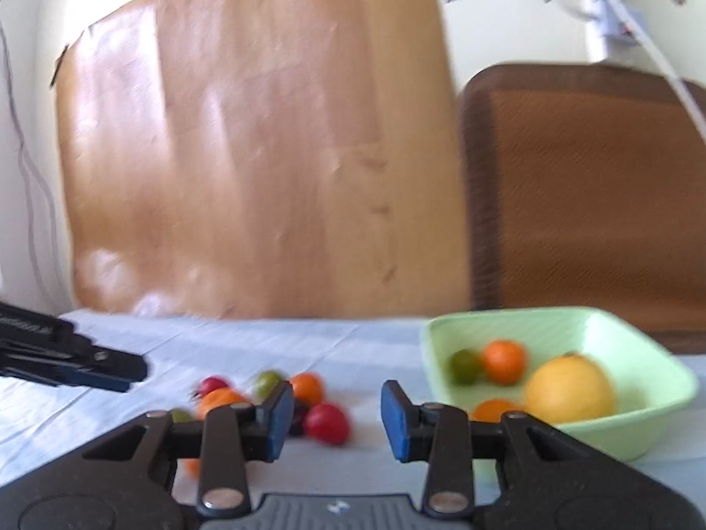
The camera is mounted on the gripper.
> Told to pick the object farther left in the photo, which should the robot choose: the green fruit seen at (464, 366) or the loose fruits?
The loose fruits.
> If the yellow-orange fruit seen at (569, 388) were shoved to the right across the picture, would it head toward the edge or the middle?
The edge.
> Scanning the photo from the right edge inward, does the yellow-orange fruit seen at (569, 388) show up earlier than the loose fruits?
Yes.
